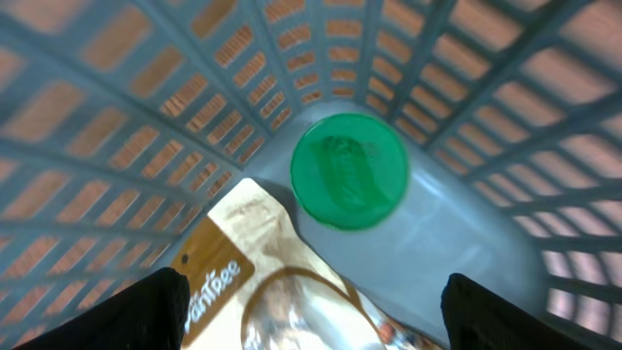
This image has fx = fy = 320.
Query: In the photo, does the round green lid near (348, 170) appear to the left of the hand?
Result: Nope
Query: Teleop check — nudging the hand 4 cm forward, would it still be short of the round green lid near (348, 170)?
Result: Yep
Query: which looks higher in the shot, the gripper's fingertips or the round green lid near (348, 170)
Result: The round green lid near (348, 170)
